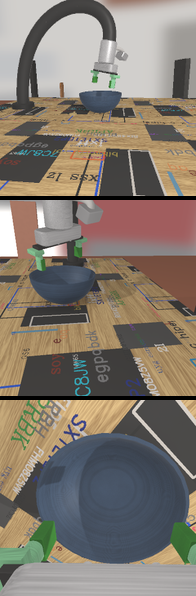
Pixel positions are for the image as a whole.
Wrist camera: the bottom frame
does the bowl fall within 200 millimeters of gripper tips -> yep
